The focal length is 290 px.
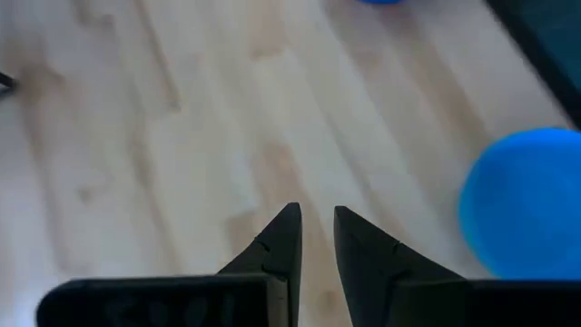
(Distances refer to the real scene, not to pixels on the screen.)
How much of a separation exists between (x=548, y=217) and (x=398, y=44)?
0.198 m

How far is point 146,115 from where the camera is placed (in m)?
0.315

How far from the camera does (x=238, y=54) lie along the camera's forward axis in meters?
0.314

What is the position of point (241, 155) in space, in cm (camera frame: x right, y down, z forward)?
(-5.1, -1.1, 29.0)

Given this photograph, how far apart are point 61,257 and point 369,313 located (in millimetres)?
345

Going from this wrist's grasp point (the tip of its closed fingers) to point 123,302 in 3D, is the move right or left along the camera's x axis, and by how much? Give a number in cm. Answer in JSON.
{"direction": "left", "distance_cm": 3.1}

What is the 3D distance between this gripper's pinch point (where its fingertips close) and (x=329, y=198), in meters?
0.161

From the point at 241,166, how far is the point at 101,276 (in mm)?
176

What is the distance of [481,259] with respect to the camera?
23.1cm

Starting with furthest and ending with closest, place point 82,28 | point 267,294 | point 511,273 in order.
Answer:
point 82,28 > point 511,273 > point 267,294

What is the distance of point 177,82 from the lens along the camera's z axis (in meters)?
0.318

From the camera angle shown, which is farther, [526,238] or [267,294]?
[526,238]

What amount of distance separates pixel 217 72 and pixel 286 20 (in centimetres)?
9.3

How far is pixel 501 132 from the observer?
25.9 centimetres

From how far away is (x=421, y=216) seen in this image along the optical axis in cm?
25.4

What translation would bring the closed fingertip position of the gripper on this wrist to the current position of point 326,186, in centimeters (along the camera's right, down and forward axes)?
(2.1, 0.0, 16.2)

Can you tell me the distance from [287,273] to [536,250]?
0.838ft

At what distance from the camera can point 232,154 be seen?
29.1 centimetres

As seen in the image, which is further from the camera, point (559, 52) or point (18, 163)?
point (18, 163)

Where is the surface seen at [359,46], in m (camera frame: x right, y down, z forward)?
(0.067, -0.121, 0.295)

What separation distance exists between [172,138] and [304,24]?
0.183 metres

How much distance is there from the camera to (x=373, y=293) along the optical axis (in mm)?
68

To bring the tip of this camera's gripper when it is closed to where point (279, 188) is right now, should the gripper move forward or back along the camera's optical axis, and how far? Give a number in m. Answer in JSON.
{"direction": "forward", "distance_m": 0.168}

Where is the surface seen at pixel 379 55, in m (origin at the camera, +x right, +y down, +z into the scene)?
(0.086, -0.110, 0.290)

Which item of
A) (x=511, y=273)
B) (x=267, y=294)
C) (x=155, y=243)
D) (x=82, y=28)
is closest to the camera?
(x=267, y=294)

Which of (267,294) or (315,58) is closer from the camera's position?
(267,294)

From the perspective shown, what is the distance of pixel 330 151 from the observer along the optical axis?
0.911 feet
